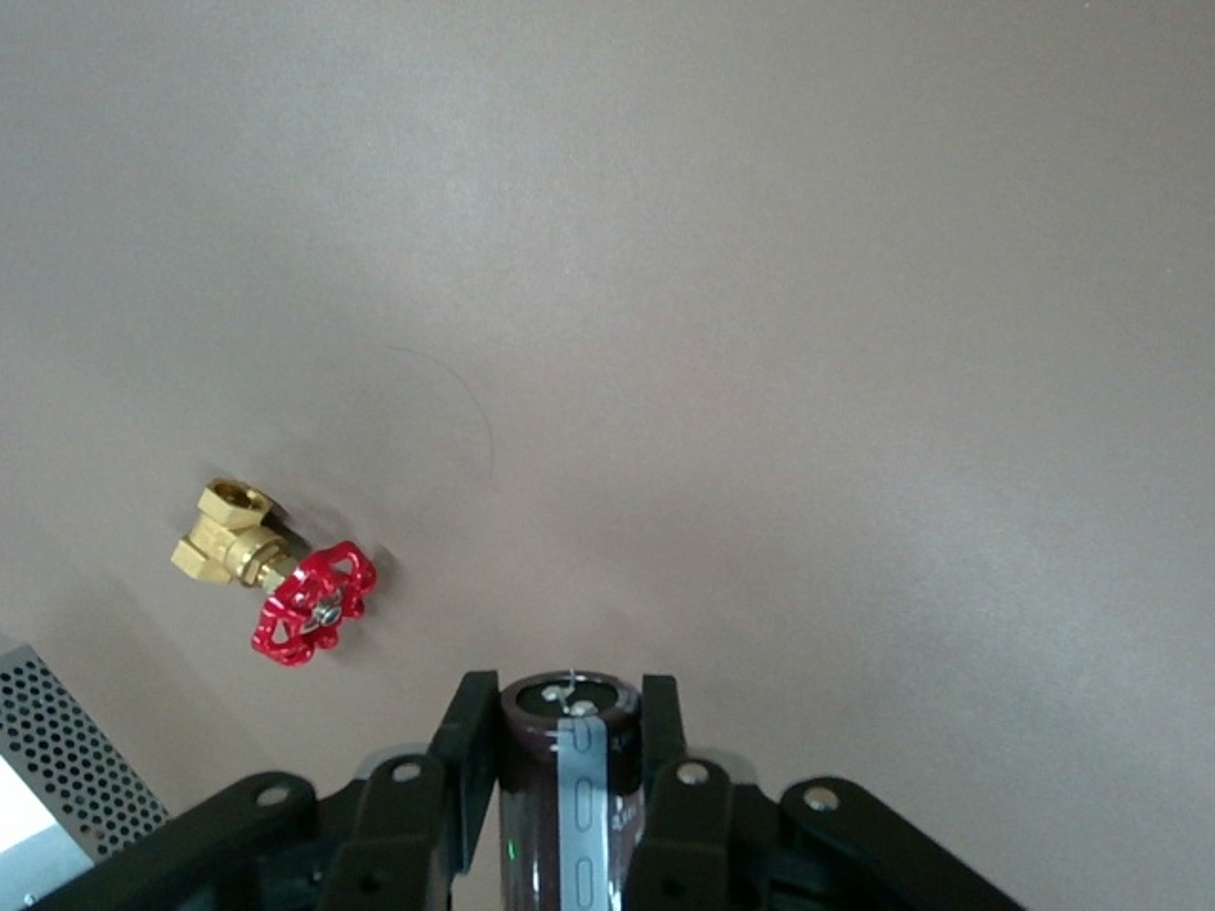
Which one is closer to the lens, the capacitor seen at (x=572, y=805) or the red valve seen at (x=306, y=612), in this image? The capacitor is nearer the lens.
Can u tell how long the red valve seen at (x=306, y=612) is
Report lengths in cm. Roughly 4.8 centimetres at its longest.
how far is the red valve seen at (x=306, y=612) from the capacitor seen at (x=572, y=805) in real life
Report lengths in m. approx 0.161 metres
